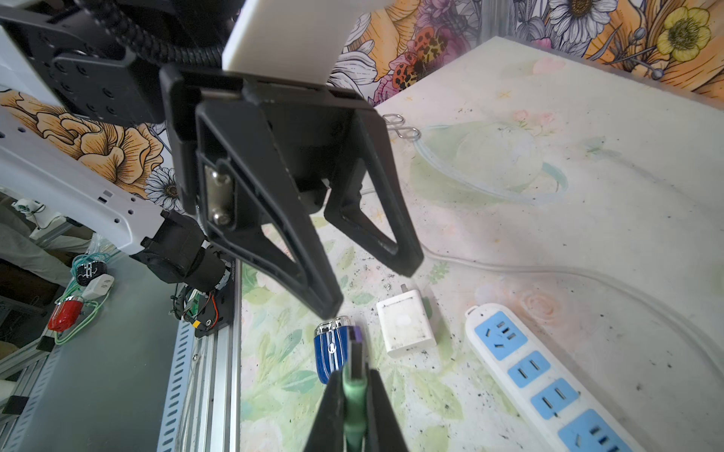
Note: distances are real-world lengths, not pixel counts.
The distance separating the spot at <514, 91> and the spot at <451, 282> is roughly 0.39 m.
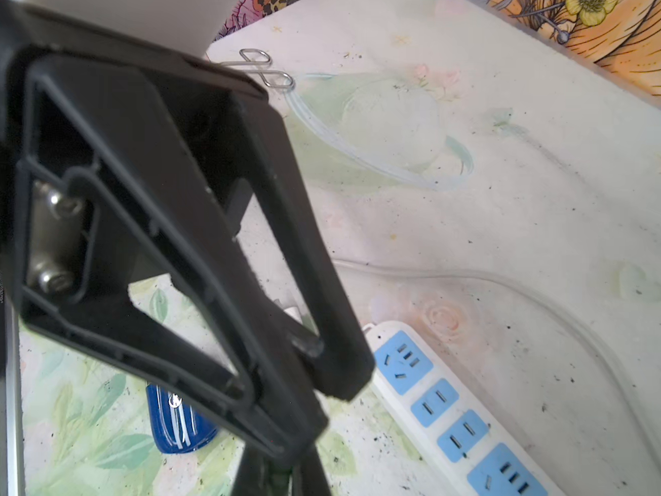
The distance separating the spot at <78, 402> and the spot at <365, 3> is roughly 0.65 m.
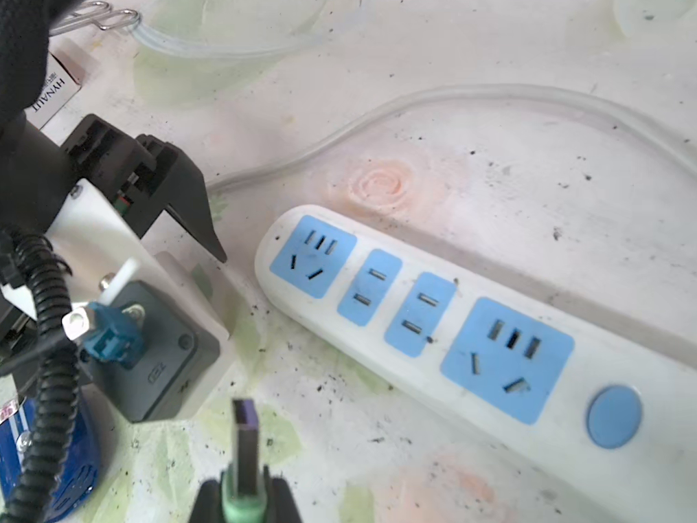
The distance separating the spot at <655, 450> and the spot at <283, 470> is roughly 0.14 m.
